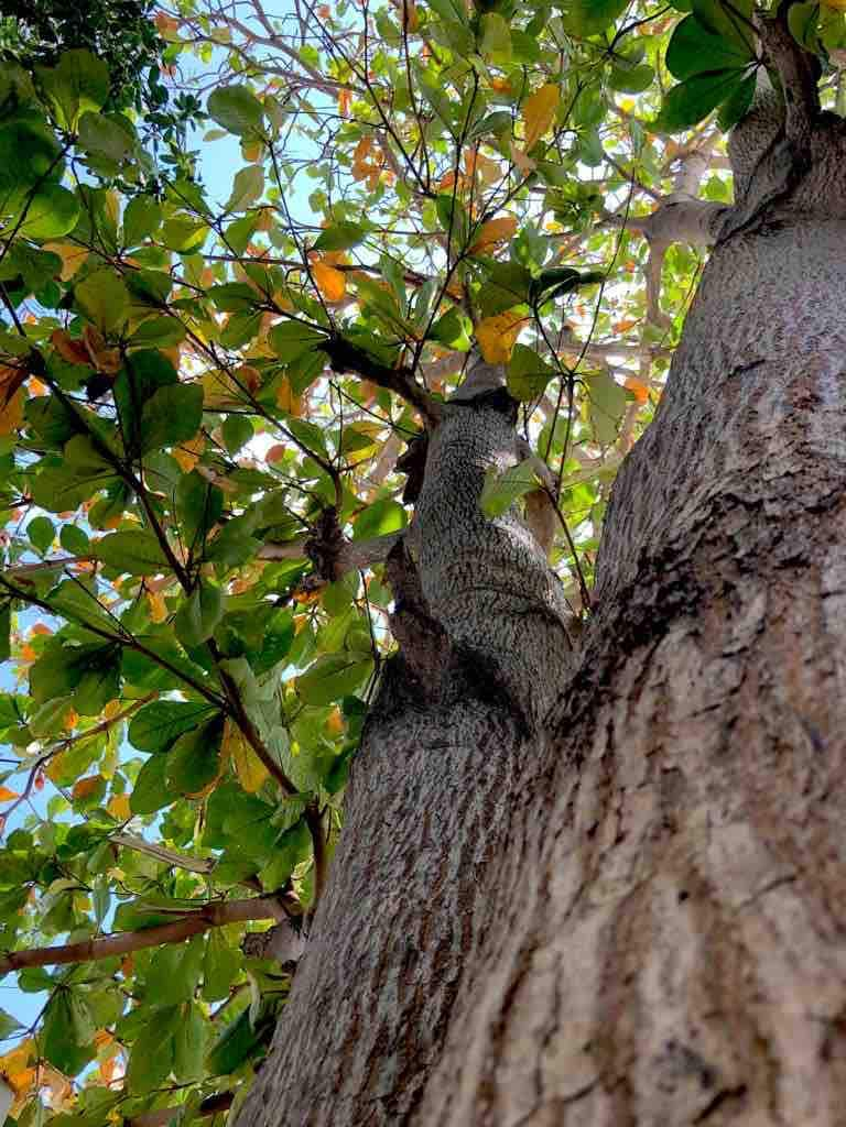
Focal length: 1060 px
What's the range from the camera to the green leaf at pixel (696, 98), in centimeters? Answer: It's 172.5 cm away.
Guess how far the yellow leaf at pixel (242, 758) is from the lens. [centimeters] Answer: The camera is 157.3 cm from the yellow leaf at pixel (242, 758).
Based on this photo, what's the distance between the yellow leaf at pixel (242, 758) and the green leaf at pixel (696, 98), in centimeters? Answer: approx 127.2 cm
